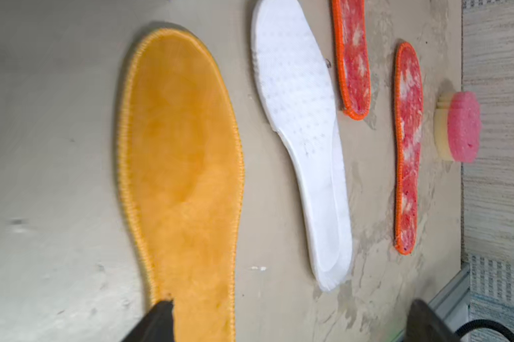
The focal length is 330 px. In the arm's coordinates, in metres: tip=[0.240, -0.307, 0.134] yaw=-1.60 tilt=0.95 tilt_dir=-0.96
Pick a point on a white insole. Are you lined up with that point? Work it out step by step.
White insole: pixel (293, 78)
Spot straight below the gripper: (123, 235)
Gap right in the picture ~ 0.123 m
Gap up in the picture ~ 0.092 m
Picture right, in the arm's axes = (cos(yaw), sin(yaw)) = (cos(-1.60), sin(-1.60)) = (-0.029, -1.000)
Picture up, in the arm's axes = (-sin(yaw), cos(yaw)) = (1.000, -0.029)
Move = gap right * picture right + gap up * picture up = 0.123 * (-0.029, -1.000) + 0.092 * (1.000, -0.029) = (0.088, -0.126) m
Target = tip + move = (0.240, -0.307) + (0.088, -0.126) = (0.328, -0.433) m
Length of the move = sqrt(0.088**2 + (-0.126)**2) = 0.154 m
Lined up (within 0.02 m)? 0.154 >= 0.02, so no
